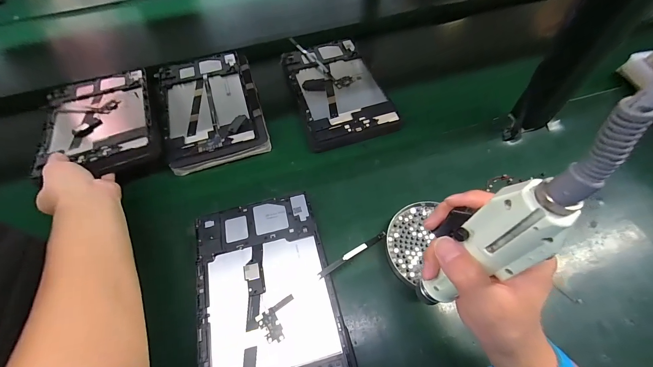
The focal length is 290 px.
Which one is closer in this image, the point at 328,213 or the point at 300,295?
the point at 300,295

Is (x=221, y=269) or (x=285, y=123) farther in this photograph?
(x=285, y=123)

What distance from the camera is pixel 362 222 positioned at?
1.269 feet

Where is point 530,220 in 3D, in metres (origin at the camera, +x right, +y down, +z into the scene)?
(0.110, 0.020, 0.154)

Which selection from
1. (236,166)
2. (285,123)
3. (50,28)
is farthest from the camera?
(50,28)

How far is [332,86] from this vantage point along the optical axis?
0.512m

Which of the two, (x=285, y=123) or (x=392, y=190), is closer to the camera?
(x=392, y=190)

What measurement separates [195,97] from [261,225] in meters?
0.295

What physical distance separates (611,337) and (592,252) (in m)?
0.100

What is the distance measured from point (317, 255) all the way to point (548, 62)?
0.399 m

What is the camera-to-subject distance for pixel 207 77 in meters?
0.542

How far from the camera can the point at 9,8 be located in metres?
0.839

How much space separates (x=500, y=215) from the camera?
16.6 cm

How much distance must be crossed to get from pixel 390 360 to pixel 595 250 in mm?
297

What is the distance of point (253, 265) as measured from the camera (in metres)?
0.336

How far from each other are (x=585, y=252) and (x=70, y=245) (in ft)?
1.907

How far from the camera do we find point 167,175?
17.60 inches

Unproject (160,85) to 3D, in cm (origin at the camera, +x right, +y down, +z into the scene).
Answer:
(-31.1, -18.2, 53.3)

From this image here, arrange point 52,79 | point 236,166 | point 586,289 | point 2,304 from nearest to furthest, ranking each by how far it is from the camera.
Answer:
1. point 2,304
2. point 586,289
3. point 236,166
4. point 52,79

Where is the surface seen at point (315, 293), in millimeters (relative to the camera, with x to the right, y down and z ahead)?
(-12, 123, 319)

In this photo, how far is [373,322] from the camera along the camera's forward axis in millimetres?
321

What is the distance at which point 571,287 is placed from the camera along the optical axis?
1.099 feet

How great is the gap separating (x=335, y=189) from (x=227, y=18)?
33.65 inches
